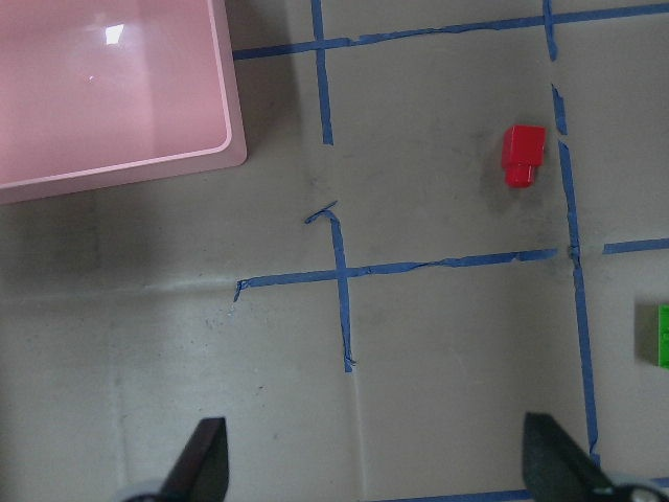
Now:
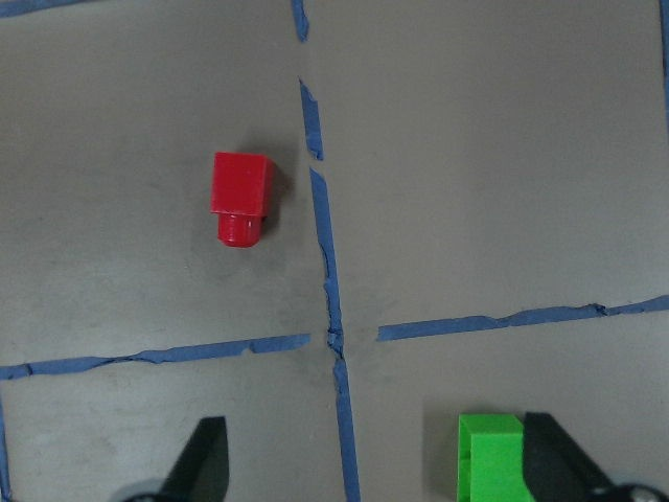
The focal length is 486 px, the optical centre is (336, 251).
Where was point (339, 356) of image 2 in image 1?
[577, 263]
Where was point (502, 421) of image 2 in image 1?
out of view
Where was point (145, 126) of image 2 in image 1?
[451, 113]
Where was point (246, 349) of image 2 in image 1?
[515, 258]
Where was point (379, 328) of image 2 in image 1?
[605, 245]
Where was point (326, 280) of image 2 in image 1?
[568, 213]
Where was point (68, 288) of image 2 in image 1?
[397, 217]
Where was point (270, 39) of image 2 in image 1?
[533, 59]
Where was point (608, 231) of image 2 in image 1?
out of view
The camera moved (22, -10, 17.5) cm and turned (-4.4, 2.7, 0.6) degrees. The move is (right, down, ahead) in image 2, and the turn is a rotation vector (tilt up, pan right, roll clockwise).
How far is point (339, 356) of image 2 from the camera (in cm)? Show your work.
Same point in image 1: (577, 263)
Lens distortion: small
Corrected for the turn = (577, 263) rotated by (4.4, -2.7, -0.6) degrees = (549, 223)
Parallax in x = 549 - 339 = 210 px
Pixels from centre = 549 - 336 = 213 px
Depth = (focal length * move right - pixels from centre * move ahead) / parallax = (486 * 22 - 213 * 17.5) / 210 = (10692 - 3727.5) / 210 = 6964.5 / 210 = 33.2 cm
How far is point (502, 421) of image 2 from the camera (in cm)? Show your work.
Same point in image 1: out of view, so can't triangulate
Depth by eye ≈ 31.9 cm
